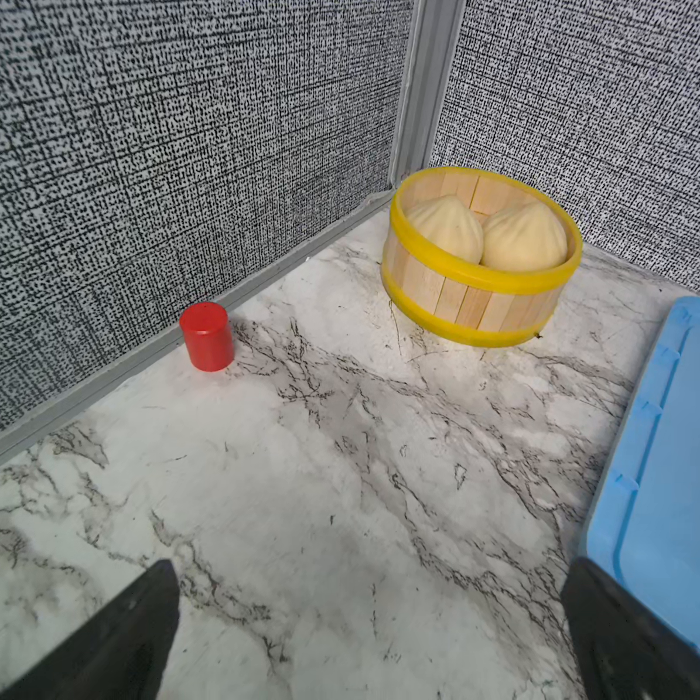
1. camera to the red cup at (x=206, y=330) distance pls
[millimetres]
250 millimetres
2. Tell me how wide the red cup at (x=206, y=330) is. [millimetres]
29 millimetres
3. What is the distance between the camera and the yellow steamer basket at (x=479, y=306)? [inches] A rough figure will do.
12 inches
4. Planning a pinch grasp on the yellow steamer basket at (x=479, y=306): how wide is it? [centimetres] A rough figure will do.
14 centimetres
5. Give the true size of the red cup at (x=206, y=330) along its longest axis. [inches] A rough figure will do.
2 inches
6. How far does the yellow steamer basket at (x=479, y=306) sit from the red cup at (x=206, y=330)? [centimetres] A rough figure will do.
19 centimetres
